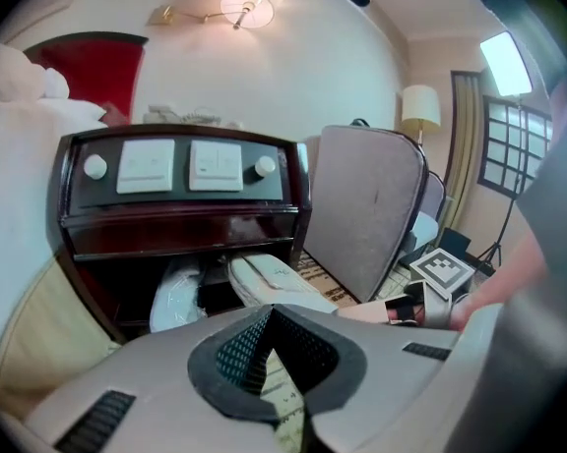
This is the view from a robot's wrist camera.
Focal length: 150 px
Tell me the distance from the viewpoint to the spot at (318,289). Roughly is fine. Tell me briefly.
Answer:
That's 61 centimetres.
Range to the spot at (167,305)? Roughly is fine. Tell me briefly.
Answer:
Roughly 24 centimetres.
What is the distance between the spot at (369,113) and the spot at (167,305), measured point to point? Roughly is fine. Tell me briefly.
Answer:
I'd say 169 centimetres.
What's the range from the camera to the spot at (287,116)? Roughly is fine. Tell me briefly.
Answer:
71 centimetres or so.
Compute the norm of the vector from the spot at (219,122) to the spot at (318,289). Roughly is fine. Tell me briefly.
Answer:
About 67 centimetres apart.
